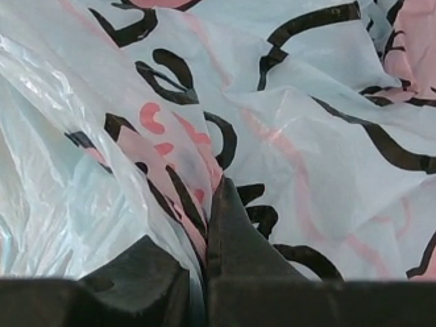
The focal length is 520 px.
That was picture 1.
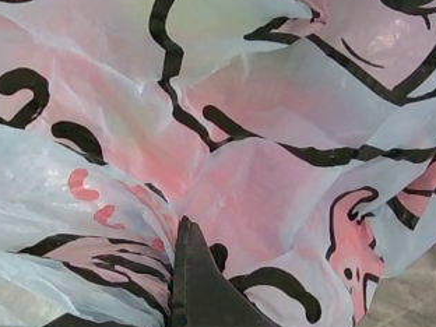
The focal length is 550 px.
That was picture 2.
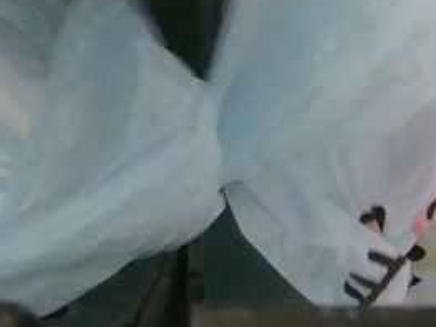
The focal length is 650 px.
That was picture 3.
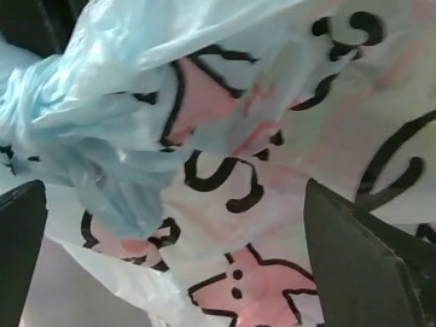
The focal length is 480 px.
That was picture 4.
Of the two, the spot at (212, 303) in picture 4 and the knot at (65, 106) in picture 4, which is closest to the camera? The knot at (65, 106) in picture 4.
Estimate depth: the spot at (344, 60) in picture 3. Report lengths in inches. Around 4.0 in.
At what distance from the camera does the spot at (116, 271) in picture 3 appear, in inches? Around 3.6 in.
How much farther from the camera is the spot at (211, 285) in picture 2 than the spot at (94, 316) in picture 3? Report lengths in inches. 1.0 in.
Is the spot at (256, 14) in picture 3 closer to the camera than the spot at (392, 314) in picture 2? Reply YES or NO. YES.
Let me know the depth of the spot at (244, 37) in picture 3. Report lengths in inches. Around 4.2 in.
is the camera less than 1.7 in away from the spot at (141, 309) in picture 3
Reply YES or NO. NO.
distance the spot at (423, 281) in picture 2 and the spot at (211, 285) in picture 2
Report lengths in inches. Around 7.0 in.
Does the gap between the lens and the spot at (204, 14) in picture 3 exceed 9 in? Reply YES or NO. NO.
